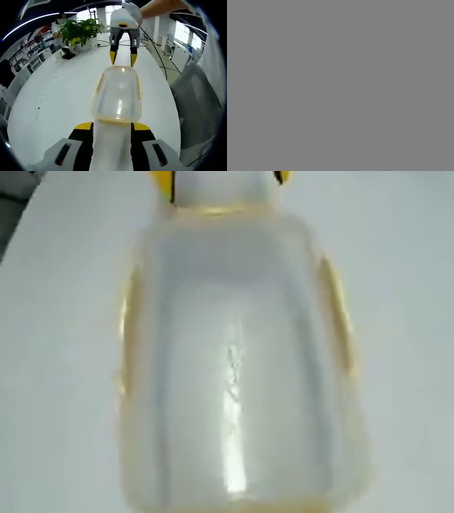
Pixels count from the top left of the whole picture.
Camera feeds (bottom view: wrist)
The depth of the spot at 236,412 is 21.3 centimeters.
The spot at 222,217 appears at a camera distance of 30.2 centimeters.
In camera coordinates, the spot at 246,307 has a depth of 25.2 centimeters.
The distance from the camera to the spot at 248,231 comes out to 29.2 centimeters.
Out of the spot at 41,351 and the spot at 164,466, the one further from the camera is the spot at 41,351.
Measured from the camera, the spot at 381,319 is 24.5 centimeters away.
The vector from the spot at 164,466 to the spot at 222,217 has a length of 22.3 centimeters.
